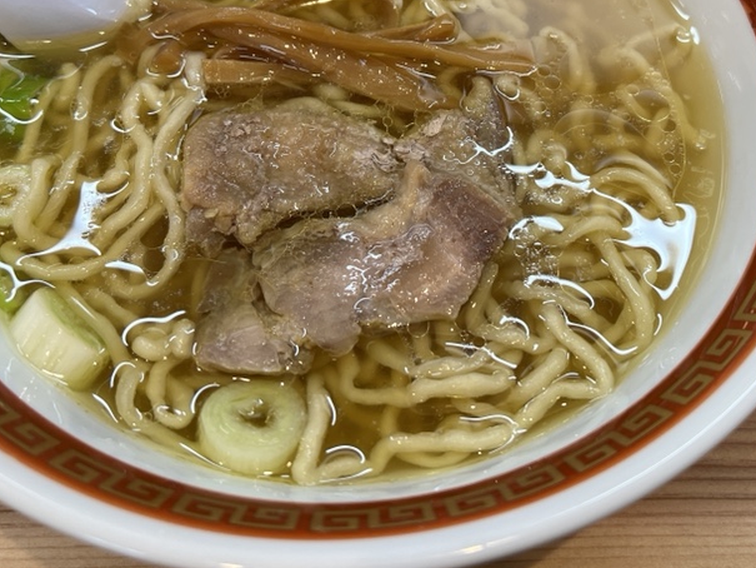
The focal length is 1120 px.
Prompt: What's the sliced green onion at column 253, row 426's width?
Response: I'd put it at 2.2 centimeters.

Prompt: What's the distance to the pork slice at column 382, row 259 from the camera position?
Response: Its depth is about 23.2 centimeters.

